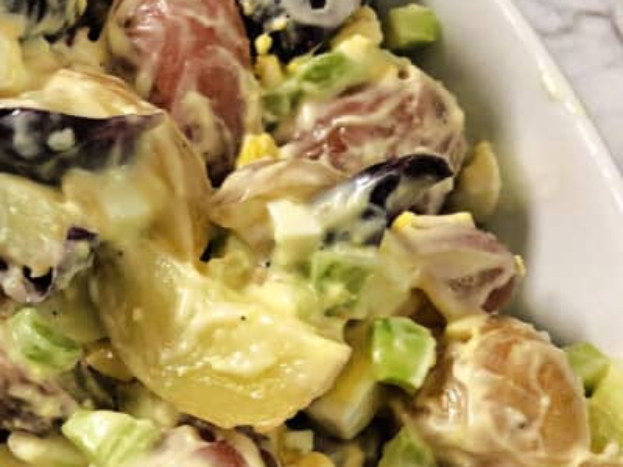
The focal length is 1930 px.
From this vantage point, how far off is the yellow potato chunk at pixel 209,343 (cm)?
28.7 cm.
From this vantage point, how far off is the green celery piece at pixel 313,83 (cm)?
31.2 cm.
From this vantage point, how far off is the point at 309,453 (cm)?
30.3 cm.
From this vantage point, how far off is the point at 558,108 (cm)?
32.0 cm.
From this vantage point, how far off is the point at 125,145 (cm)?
28.4 cm.
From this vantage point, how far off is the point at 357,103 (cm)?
31.2 cm.
